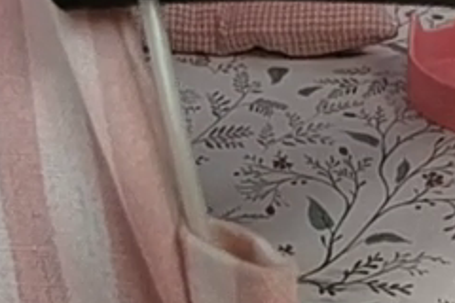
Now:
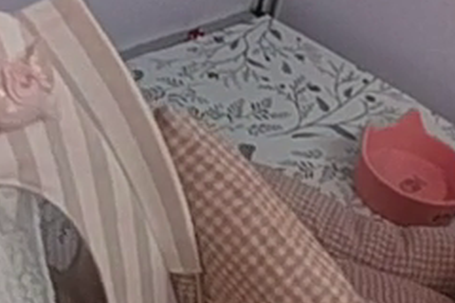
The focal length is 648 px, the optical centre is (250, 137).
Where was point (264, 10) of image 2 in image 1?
out of view
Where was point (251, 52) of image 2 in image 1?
out of view
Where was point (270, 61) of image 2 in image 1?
out of view
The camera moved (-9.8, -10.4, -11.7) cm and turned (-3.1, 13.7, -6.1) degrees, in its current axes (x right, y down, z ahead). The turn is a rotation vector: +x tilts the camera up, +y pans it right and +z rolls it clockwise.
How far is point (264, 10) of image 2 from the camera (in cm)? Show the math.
Match in image 1: out of view, so can't triangulate
Depth: about 97.6 cm
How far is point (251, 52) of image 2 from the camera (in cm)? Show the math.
Match in image 1: out of view, so can't triangulate
Depth: about 83.8 cm
